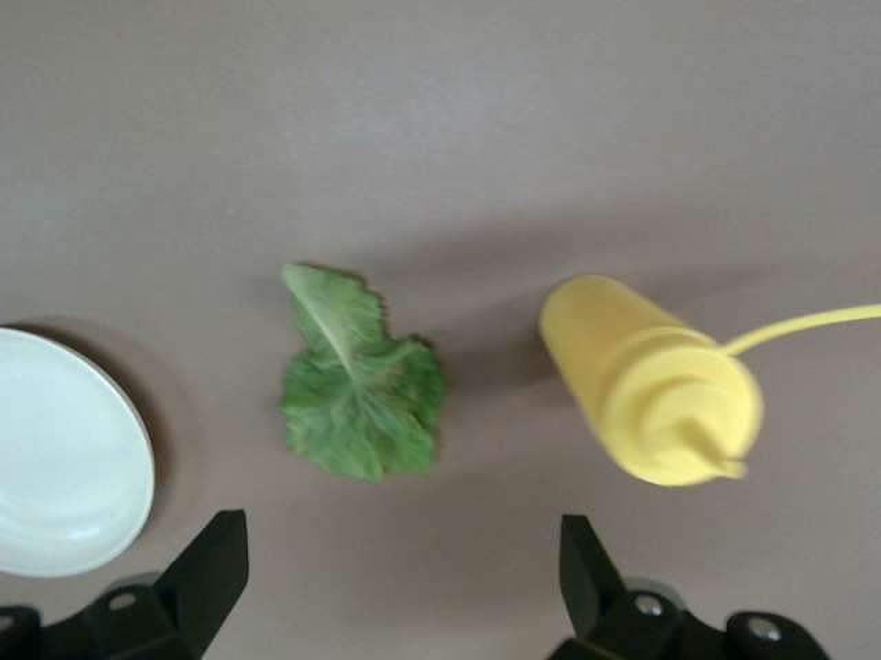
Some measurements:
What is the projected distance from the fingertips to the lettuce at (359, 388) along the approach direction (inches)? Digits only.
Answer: 8.0
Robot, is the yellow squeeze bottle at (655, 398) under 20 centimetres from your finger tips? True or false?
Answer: true
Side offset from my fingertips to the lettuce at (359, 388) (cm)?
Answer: left by 4.5
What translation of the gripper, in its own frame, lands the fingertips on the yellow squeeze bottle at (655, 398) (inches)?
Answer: right by 3.6; up by 1.2; forward by 1.6
